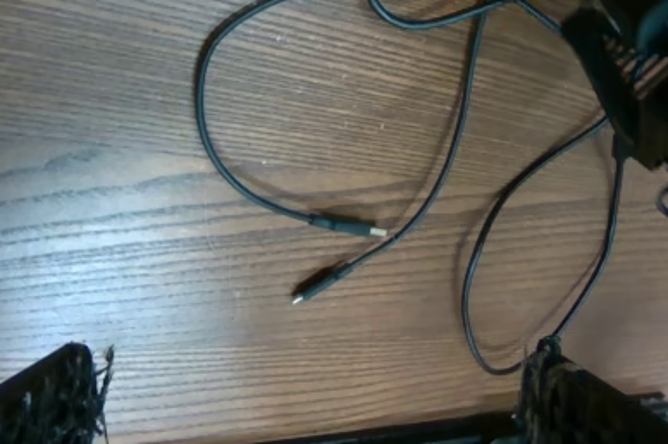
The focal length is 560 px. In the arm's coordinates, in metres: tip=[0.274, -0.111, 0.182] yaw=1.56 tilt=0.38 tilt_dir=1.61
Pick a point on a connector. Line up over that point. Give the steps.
Connector: pixel (341, 226)
Where the gripper would land: (162, 83)
Error right in the picture ≈ 0.092 m
Error up in the picture ≈ -0.093 m
Picture right, in the arm's axes = (cos(yaw), sin(yaw)) = (cos(1.56), sin(1.56)) = (0.011, 1.000)
Picture up, in the arm's axes = (-sin(yaw), cos(yaw)) = (-1.000, 0.011)
Move = error right · picture right + error up · picture up = 0.092 · (0.011, 1.000) + (-0.093) · (-1.000, 0.011) = (0.094, 0.091) m
Target = tip + move = (0.274, -0.111) + (0.094, 0.091) = (0.368, -0.020) m
Distance to move = √(0.094² + 0.091²) = 0.131 m
Already lined up (within 0.02 m)? 0.131 ≥ 0.02, so no
